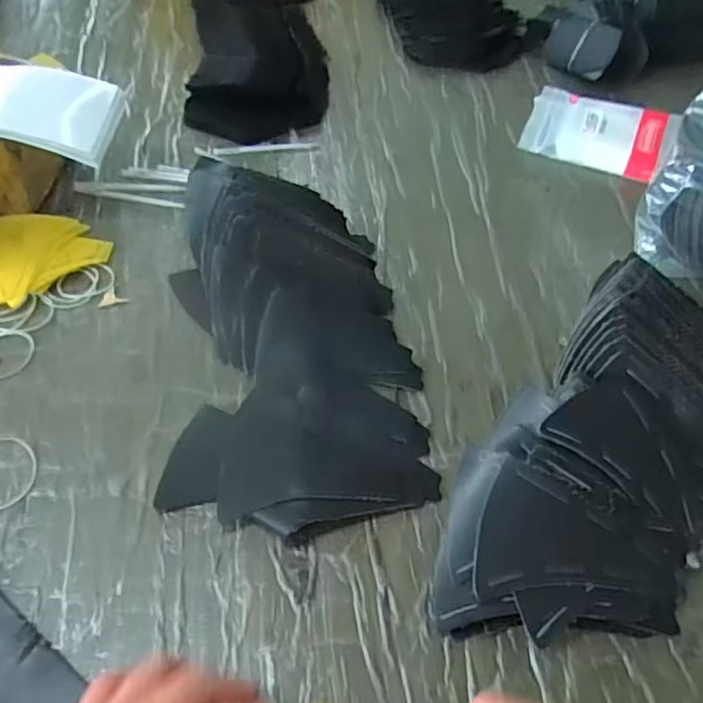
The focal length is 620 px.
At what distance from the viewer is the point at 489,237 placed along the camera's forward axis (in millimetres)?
588

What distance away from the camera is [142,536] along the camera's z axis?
1.330 ft

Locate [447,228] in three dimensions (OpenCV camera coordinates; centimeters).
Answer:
(9.2, -11.8, 59.2)

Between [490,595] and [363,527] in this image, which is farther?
[363,527]

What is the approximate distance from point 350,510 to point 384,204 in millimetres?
318

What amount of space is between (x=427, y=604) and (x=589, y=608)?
0.10 m

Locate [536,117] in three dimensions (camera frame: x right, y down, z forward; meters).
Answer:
(0.202, -0.256, 0.673)

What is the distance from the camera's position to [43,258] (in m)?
0.53

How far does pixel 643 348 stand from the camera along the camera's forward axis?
1.476ft

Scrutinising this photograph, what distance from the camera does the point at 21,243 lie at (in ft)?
1.75

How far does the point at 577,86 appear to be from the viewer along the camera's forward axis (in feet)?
2.39

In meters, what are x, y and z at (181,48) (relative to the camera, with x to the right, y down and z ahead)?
(-0.205, -0.366, 0.744)

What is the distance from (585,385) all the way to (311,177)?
0.34m

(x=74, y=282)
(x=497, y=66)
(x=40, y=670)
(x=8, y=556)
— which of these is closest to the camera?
(x=40, y=670)

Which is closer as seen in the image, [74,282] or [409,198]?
[74,282]

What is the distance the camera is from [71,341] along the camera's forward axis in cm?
49.4

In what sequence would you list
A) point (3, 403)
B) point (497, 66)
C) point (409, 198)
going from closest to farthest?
point (3, 403) < point (409, 198) < point (497, 66)

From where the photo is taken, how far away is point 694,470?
16.86 inches

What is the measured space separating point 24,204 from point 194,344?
0.22 meters

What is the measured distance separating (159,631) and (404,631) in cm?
14.8

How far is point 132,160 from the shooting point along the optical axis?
24.55 inches

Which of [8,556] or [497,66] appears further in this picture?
[497,66]

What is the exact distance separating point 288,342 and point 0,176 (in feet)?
0.96
